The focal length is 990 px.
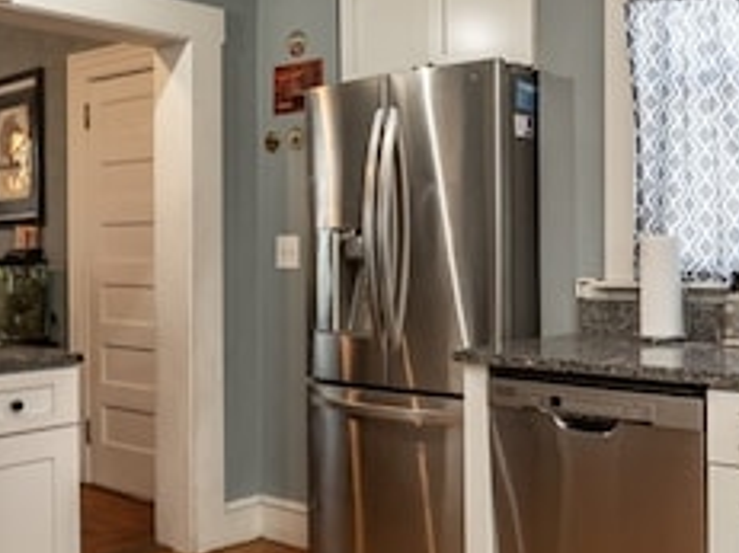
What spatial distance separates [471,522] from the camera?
8.69 ft

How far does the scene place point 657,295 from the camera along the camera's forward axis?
2.72 meters

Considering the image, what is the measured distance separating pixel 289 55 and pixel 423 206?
1.16 metres

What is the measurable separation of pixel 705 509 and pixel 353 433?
1571 millimetres

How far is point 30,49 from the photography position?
17.6 feet

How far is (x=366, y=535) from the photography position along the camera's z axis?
11.5ft

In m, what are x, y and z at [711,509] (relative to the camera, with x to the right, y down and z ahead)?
(0.78, 0.52, 2.16)

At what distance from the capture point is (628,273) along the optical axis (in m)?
2.98

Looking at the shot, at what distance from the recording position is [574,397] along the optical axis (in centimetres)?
238

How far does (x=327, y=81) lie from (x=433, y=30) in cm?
57

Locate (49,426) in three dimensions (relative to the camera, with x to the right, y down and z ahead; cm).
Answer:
(-89, 42, 295)

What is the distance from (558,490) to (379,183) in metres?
1.33

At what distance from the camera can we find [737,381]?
2.08m

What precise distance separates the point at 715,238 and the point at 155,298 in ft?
8.47

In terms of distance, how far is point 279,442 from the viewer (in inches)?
164

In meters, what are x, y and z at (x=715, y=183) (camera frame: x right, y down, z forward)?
(1.01, -0.27, 2.76)

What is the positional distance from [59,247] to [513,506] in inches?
135

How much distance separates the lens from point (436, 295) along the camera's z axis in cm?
324
